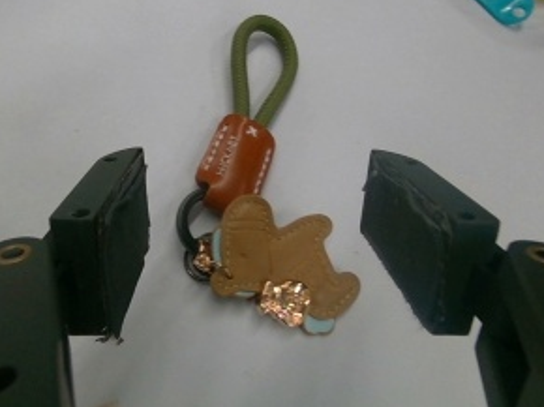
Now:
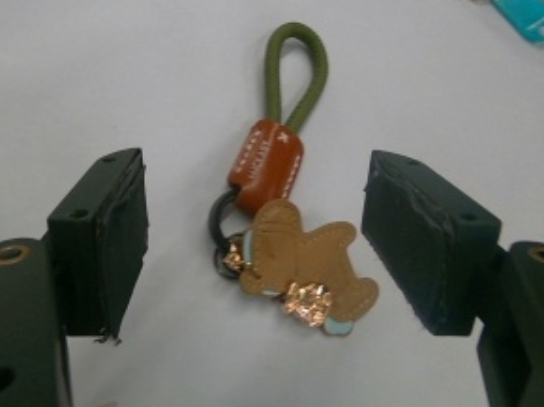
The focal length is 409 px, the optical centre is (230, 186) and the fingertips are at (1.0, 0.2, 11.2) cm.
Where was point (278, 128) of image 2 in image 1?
[247, 122]
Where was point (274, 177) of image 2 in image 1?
[244, 172]
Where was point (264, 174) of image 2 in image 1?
[233, 170]
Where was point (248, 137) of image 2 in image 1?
[216, 134]
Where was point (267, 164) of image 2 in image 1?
[236, 159]
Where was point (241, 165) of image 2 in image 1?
[208, 163]
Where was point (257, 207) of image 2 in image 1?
[226, 204]
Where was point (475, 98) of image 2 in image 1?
[452, 83]
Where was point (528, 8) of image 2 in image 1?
out of view
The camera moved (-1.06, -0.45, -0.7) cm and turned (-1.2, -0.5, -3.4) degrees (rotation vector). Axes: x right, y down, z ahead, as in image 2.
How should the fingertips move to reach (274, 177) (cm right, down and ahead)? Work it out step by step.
Same point in image 1: (244, 172)
Lens distortion: small
Without the rotation = (244, 172) rotated by (1.2, 0.5, 3.4) degrees = (249, 164)
Disparity in x = 249 - 274 = -25 px
Pixels from centre = 249 - 230 = 19 px
Depth = (focal length * move right - pixels from centre * move ahead) / disparity = (409 * (-1.06) - 19 * (-0.7)) / (-25) = (-433.54 - (-13.3)) / (-25) = -420.24 / (-25) = 16.8 cm
Right of the camera = (x - centre x) * depth / focal length = (274 - 230) * 16.8 / 409 = 1.8 cm
Down from the camera = (y - centre y) * depth / focal length = (177 - 186) * 16.8 / 409 = -0.4 cm
Offset = (right, down, depth) - fingertips = (1.8, -0.4, 16.8) - (1.0, 0.2, 11.2) = (0.8, -0.6, 5.6) cm
Would the fingertips close on that exact spot? no
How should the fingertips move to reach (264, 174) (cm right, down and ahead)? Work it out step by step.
Same point in image 1: (233, 170)
Lens distortion: small
Without the rotation = (233, 170) rotated by (1.2, 0.5, 3.4) degrees = (238, 162)
Disparity in x = 238 - 264 = -26 px
Pixels from centre = 238 - 230 = 8 px
Depth = (focal length * move right - pixels from centre * move ahead) / disparity = (409 * (-1.06) - 8 * (-0.7)) / (-26) = (-433.54 - (-5.6)) / (-26) = -427.94 / (-26) = 16.5 cm
Right of the camera = (x - centre x) * depth / focal length = (264 - 230) * 16.5 / 409 = 1.4 cm
Down from the camera = (y - centre y) * depth / focal length = (174 - 186) * 16.5 / 409 = -0.5 cm
Offset = (right, down, depth) - fingertips = (1.4, -0.5, 16.5) - (1.0, 0.2, 11.2) = (0.4, -0.7, 5.3) cm
Would the fingertips close on that exact spot? no
